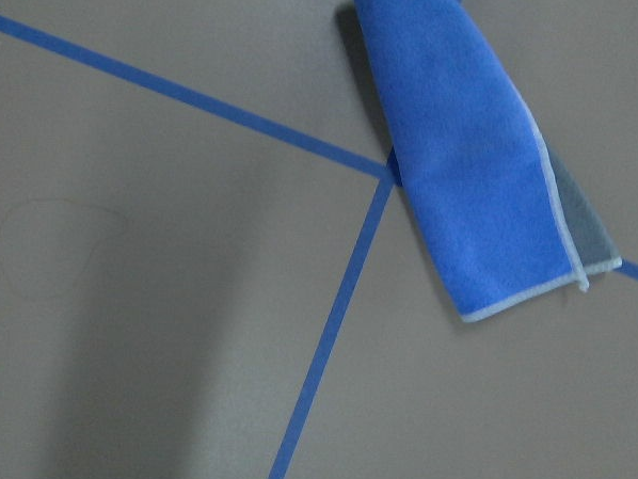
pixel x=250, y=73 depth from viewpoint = 334 mm
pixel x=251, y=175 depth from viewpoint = 334 mm
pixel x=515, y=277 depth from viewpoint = 339 mm
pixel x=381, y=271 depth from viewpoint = 342 mm
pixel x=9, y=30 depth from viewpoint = 320 mm
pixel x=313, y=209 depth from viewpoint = 338 mm
